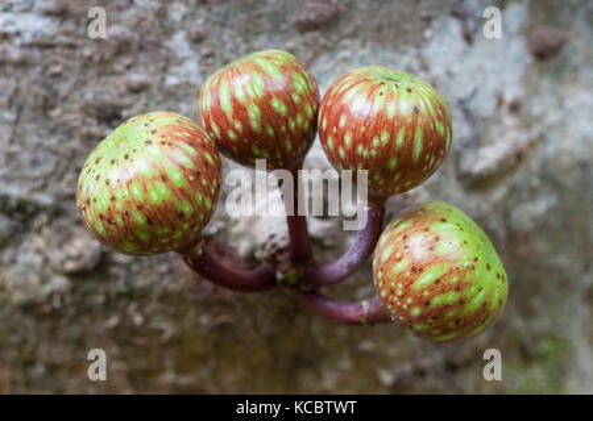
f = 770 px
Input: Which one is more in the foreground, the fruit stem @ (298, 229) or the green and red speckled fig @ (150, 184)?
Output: the green and red speckled fig
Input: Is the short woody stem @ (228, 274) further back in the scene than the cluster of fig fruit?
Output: yes
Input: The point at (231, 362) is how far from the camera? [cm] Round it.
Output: around 20cm
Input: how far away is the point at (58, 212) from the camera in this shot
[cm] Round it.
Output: around 18cm
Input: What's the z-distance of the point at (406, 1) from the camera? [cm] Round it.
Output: around 19cm
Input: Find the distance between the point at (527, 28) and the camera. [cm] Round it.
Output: around 20cm
